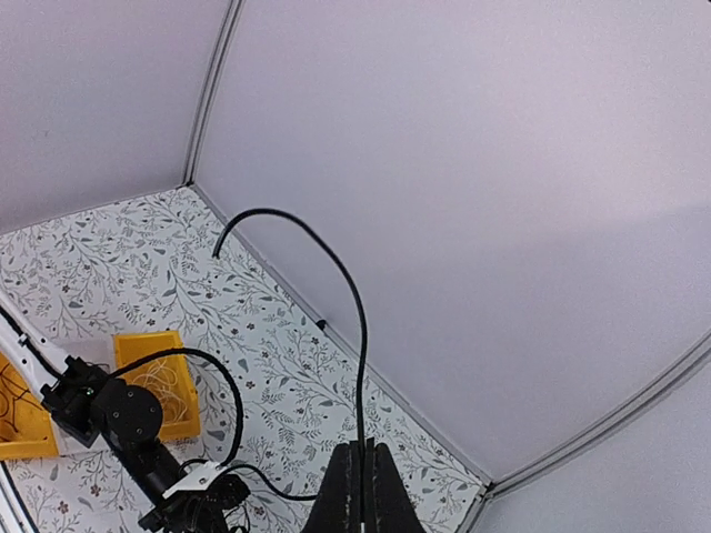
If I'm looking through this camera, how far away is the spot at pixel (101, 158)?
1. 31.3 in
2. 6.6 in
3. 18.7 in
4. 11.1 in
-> 1. 31.3 in
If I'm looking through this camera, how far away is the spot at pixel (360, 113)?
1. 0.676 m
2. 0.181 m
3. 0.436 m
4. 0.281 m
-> 1. 0.676 m
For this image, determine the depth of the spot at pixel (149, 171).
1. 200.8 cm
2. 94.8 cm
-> 2. 94.8 cm
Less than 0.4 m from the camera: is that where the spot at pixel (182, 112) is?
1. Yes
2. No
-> 2. No
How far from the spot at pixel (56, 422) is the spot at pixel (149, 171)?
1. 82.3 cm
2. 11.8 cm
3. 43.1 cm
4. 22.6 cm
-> 1. 82.3 cm
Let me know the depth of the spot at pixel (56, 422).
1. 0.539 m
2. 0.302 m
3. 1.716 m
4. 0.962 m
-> 2. 0.302 m
